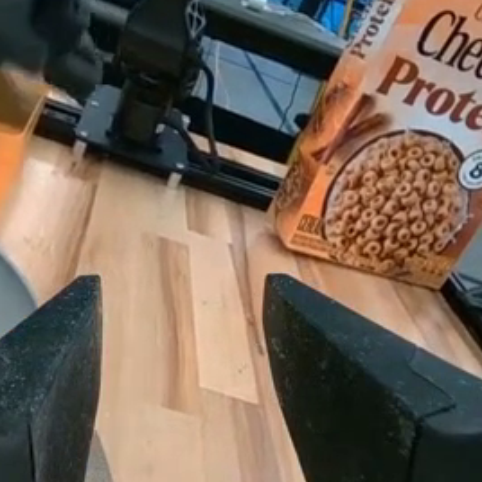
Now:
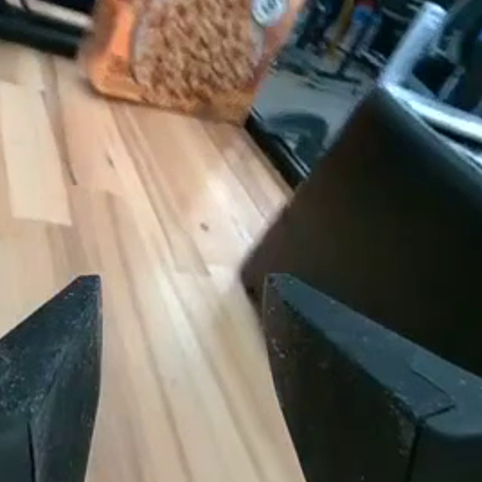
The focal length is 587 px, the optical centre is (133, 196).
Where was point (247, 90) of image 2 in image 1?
[447, 255]
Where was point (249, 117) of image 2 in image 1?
[447, 283]
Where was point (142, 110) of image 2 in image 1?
[330, 268]
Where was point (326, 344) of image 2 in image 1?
on the gripper
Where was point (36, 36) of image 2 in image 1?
[228, 187]
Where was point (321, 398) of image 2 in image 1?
on the gripper
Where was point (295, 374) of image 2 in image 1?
on the gripper
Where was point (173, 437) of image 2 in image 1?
out of view
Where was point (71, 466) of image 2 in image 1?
on the gripper
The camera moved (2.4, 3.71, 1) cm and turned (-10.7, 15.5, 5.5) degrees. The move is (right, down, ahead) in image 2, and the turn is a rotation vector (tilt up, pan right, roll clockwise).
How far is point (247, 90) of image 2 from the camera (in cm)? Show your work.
Match in image 1: (447, 255)
Lens distortion: small
With the camera's turn undone = (447, 255) rotated by (10.7, -15.5, -5.5) degrees = (264, 124)
Disparity in y = 124 - 90 = 34 px
Pixels from centre = 124 - 196 = -72 px
Depth = (focal length * move down - pixels from centre * move ahead) / disparity = (587 * 3.71 - (-72) * 1) / 34 = (2177.77 - (-72)) / 34 = 2249.77 / 34 = 66.2 cm
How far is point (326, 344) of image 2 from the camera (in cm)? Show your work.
Match in image 1: it moves with the camera, so can't triangulate
Depth by eye: about 8.3 cm
